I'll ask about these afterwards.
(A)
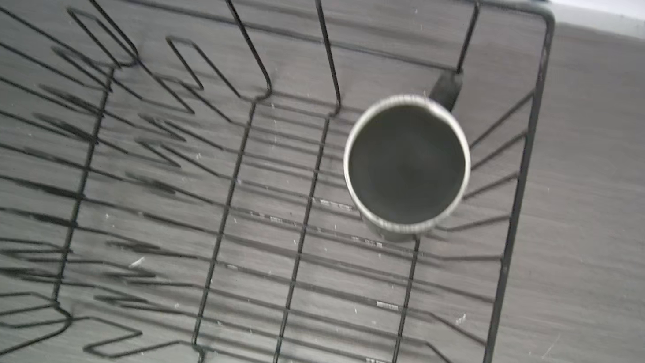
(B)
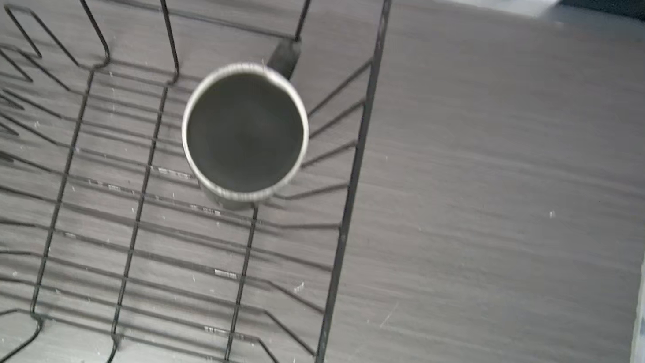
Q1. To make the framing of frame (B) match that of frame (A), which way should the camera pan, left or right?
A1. Left

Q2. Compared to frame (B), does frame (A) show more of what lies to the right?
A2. No

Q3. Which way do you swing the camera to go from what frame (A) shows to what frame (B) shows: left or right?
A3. Right

